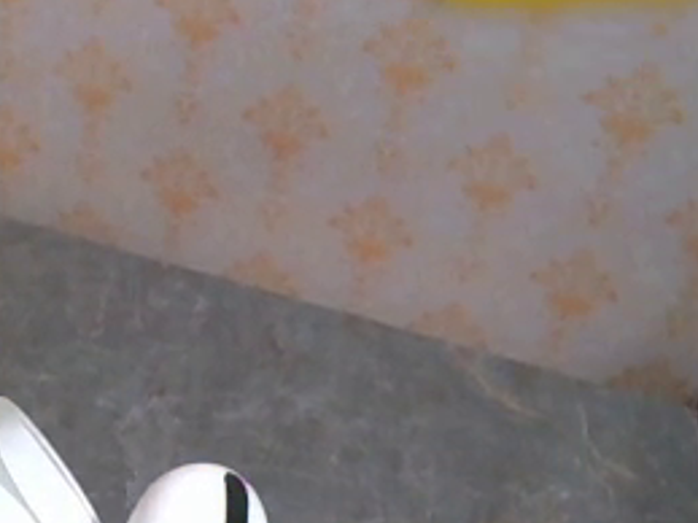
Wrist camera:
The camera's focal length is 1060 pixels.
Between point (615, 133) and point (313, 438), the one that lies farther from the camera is point (615, 133).
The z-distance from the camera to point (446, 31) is 68 centimetres.
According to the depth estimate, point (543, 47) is 67 centimetres from the camera.
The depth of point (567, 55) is 67 centimetres.
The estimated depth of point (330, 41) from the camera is 70 centimetres.
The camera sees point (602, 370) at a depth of 75 centimetres.
